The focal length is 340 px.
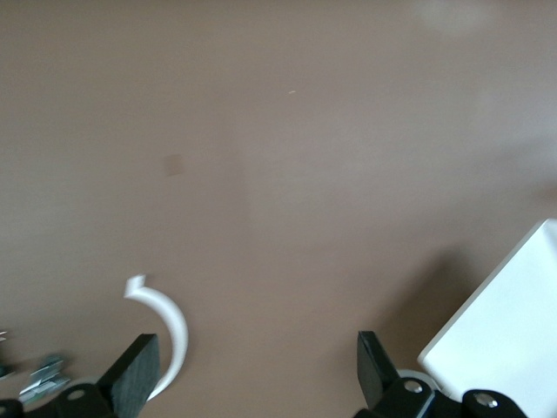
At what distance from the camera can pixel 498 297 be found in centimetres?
43.1

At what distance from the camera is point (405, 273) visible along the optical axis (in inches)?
22.04

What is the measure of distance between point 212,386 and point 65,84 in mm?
481

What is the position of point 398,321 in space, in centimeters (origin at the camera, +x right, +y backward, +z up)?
(19.3, -55.5, -18.0)

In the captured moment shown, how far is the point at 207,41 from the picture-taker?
0.51 metres

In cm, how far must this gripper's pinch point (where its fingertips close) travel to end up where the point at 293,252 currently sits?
36.2

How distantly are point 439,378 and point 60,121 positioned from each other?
60.8cm

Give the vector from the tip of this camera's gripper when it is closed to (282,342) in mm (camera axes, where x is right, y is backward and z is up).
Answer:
(12, -353, -137)

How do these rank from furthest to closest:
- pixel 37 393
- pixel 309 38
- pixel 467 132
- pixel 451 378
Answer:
pixel 467 132 > pixel 309 38 > pixel 37 393 > pixel 451 378

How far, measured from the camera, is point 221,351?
0.50m

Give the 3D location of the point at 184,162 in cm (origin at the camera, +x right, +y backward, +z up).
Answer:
(-14.2, -49.8, 7.4)

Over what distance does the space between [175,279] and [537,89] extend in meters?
0.72

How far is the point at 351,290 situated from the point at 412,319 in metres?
0.12

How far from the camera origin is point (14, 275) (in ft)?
1.48

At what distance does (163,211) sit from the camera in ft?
1.61

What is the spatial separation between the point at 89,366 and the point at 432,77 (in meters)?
0.70

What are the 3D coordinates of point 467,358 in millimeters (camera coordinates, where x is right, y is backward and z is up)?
(235, -421, -183)

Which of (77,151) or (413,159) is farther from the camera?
(413,159)

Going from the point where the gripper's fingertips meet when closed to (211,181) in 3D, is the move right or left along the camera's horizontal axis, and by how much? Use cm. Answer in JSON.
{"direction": "left", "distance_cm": 9.4}

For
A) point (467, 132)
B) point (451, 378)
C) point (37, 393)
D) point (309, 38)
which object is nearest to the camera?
point (451, 378)

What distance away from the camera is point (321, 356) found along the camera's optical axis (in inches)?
20.81

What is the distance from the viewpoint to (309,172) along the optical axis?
0.53 metres

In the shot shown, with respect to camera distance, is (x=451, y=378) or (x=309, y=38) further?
(x=309, y=38)

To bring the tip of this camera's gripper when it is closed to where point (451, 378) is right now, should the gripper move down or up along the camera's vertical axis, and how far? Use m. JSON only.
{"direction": "down", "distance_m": 0.143}

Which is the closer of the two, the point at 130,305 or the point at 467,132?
the point at 130,305

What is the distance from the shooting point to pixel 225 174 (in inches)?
20.03

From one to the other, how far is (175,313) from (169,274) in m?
0.06
